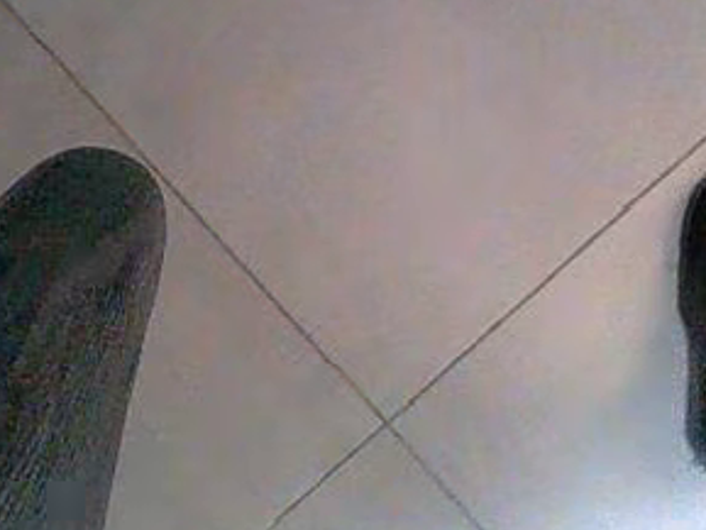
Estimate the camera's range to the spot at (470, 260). approximately 62.7 cm
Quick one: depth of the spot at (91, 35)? approximately 66.3 cm
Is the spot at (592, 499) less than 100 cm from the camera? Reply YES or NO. YES
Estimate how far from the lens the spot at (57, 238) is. approximately 8.4 cm
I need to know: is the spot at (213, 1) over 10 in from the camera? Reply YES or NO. YES
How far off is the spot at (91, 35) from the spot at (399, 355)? approximately 29.5 cm
